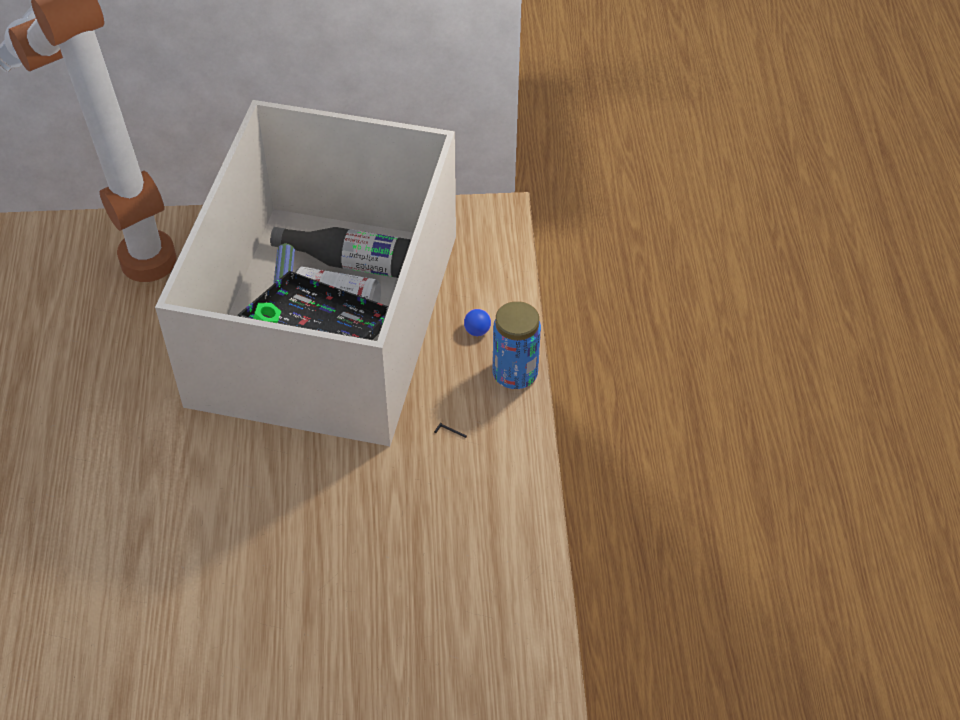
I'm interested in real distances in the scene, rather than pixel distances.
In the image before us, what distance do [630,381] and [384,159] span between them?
1193mm

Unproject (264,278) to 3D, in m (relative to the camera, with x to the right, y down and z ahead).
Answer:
(-0.324, -0.123, 2.108)

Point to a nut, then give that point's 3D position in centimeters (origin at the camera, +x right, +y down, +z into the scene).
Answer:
(268, 311), at (-28.5, -6.5, 188.9)

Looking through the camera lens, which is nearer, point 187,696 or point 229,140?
point 187,696

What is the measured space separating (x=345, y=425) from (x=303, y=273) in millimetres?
254

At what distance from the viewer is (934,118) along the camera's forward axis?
3.616m

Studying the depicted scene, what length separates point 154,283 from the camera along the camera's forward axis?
6.907ft

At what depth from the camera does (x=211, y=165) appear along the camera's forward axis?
260.3 centimetres

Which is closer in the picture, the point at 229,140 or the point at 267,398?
the point at 267,398

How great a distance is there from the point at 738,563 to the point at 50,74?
1600mm

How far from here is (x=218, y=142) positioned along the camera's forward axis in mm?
2558

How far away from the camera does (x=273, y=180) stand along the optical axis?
214.3cm

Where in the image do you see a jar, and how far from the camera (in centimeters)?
(516, 345), 190.2 centimeters

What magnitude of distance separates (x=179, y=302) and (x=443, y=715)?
637mm

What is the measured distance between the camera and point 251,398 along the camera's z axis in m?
1.909

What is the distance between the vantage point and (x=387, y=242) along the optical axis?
207.3cm

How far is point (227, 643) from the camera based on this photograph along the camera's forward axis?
1746 mm

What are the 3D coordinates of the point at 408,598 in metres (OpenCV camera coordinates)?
(-0.091, 0.304, 1.786)

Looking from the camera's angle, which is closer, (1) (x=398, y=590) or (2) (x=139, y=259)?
(1) (x=398, y=590)
